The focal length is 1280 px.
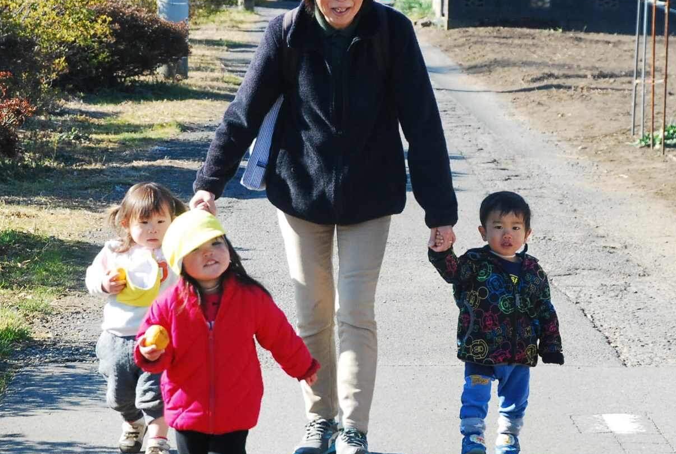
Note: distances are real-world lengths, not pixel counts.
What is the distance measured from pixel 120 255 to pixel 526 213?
149 centimetres

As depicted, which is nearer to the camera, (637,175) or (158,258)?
(158,258)

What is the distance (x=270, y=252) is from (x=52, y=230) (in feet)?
5.11

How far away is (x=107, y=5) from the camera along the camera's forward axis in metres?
17.2

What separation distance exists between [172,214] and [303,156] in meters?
0.52

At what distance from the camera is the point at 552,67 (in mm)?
23050

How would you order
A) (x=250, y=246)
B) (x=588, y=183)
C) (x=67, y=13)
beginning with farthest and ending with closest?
(x=67, y=13), (x=588, y=183), (x=250, y=246)

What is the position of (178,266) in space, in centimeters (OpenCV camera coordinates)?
(-48, 12, 383)

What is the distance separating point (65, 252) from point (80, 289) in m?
0.91

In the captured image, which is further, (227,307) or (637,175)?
(637,175)

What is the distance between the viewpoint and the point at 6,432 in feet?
16.2

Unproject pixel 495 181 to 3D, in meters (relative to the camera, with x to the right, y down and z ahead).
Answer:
(1.45, -0.42, 11.73)

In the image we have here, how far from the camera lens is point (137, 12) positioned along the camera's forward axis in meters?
17.8

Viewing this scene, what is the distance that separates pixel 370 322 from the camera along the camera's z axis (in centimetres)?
470

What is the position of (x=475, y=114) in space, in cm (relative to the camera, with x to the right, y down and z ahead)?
(187, -154, 1738)

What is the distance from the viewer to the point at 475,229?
30.7 feet

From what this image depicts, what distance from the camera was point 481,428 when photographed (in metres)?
4.72

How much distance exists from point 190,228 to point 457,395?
2137mm

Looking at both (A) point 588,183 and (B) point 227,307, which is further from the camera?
(A) point 588,183

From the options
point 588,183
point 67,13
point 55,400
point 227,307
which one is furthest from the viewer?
point 67,13

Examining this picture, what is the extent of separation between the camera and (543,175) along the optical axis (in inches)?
480

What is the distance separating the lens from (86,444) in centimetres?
489

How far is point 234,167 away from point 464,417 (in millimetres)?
1260
